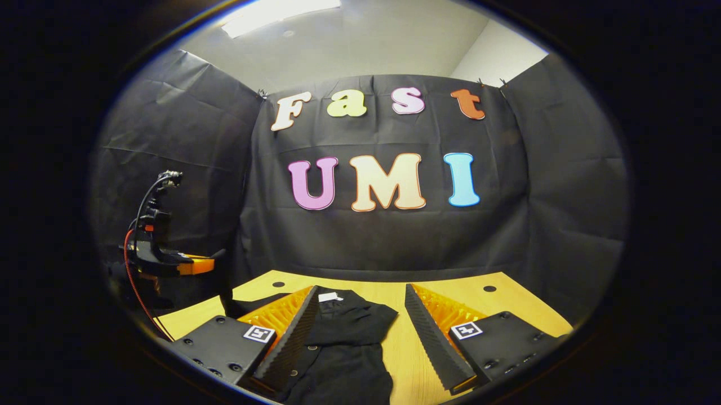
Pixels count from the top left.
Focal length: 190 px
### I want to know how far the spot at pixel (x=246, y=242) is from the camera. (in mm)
955 millimetres

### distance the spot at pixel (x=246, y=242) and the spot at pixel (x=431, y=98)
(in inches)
57.4 inches

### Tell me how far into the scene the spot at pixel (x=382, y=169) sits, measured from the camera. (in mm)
876 millimetres

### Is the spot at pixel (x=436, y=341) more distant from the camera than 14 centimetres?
no

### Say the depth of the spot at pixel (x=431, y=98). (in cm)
80.4 centimetres

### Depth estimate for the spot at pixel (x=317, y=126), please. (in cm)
93.4 centimetres

